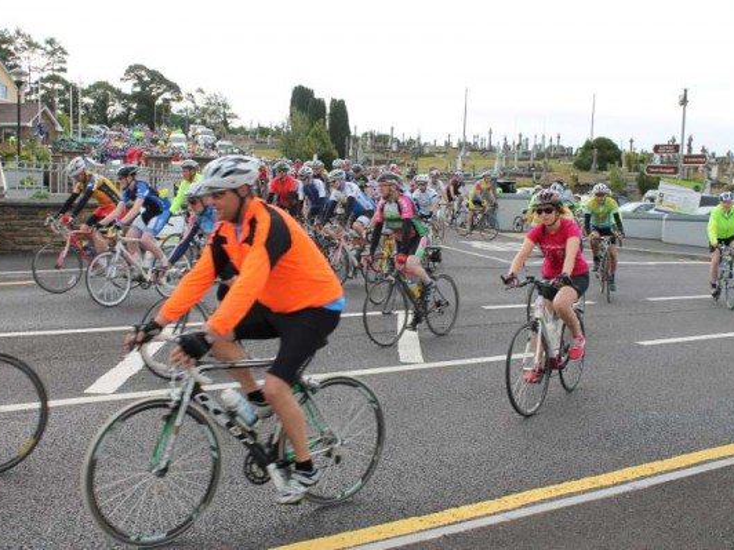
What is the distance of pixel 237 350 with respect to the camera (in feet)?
14.7

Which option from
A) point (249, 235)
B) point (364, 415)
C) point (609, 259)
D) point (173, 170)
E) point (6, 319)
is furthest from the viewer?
point (173, 170)

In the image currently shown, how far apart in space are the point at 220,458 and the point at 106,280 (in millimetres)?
7812

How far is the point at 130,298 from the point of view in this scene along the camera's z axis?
39.6 ft

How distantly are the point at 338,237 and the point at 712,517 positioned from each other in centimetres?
1070

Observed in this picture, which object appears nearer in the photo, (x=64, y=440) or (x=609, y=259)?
(x=64, y=440)

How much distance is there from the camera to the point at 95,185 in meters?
11.8

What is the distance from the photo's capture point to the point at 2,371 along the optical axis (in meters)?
4.96

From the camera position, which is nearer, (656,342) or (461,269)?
(656,342)

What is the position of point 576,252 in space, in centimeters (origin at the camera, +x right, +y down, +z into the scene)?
(196, -21, 738)

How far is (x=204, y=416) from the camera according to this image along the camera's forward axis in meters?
4.11

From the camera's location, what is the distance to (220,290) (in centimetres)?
702

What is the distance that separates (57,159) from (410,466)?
32.5 metres

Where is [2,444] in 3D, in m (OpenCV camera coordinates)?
(-2.41, 1.12, 5.09)

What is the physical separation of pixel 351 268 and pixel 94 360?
725cm

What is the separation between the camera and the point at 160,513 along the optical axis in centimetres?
408

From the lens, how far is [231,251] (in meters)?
4.37

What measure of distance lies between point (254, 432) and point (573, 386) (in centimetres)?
444

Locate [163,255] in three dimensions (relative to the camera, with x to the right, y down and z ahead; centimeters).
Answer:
(-304, -29, 1158)

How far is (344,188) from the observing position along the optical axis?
15462 mm

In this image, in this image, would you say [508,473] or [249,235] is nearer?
[249,235]

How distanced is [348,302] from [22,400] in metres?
7.69

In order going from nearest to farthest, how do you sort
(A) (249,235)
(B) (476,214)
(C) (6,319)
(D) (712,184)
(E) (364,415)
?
(A) (249,235) → (E) (364,415) → (C) (6,319) → (B) (476,214) → (D) (712,184)
